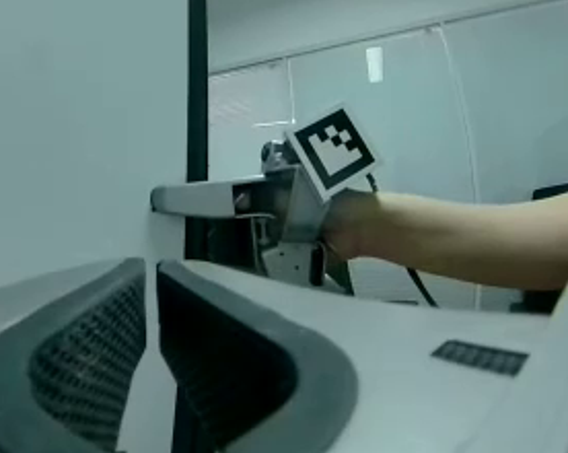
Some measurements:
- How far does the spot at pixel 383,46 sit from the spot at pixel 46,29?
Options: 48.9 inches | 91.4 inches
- 91.4 inches
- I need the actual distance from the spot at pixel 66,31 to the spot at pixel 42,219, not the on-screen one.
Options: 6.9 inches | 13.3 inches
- 6.9 inches
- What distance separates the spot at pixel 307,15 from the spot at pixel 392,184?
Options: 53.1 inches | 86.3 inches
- 53.1 inches
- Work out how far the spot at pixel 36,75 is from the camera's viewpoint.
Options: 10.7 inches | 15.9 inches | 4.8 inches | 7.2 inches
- 7.2 inches
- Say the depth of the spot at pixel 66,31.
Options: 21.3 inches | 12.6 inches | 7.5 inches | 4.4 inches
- 7.5 inches
